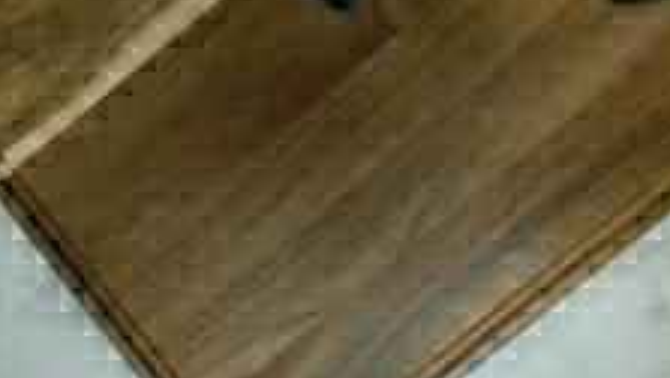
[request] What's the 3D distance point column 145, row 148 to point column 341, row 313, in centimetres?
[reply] 13 cm
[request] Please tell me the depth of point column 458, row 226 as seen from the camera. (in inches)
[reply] 18 in
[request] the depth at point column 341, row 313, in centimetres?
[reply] 45 cm
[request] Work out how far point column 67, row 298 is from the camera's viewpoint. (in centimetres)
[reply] 47 cm
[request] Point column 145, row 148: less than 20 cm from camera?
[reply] no
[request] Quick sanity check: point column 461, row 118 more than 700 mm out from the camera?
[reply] no
